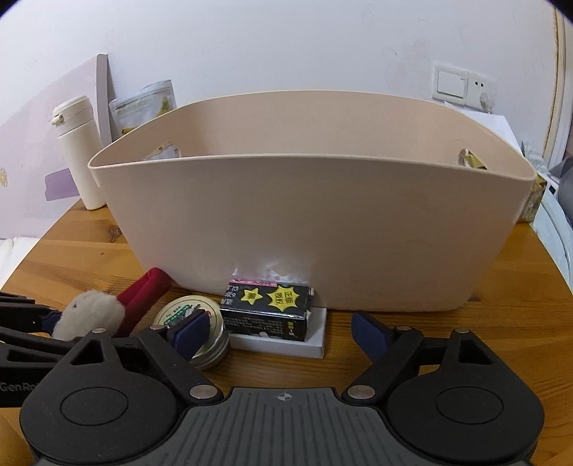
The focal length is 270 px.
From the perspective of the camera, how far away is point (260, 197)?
11.3cm

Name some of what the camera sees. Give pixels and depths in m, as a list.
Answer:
- black box (269,310): 0.140 m

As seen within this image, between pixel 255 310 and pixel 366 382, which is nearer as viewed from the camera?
pixel 366 382

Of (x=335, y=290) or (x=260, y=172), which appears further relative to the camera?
(x=335, y=290)

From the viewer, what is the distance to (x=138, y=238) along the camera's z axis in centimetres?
16.1

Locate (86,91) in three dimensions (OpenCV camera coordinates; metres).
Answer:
(-0.499, -0.403, 0.442)

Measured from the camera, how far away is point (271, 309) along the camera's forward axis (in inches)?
5.55

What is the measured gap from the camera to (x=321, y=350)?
0.147 metres

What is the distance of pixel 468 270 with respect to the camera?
0.417 ft

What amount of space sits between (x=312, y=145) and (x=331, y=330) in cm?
20.2

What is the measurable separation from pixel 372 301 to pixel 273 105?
22.5 centimetres

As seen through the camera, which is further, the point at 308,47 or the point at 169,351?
the point at 308,47

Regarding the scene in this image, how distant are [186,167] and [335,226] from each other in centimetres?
7.1

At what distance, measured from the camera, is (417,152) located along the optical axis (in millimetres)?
252

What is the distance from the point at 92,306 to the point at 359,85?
1.864ft

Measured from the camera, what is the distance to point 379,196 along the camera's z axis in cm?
10.2

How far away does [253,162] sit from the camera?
0.330ft

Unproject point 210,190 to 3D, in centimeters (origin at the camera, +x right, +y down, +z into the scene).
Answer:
(-3.3, -2.8, 11.5)
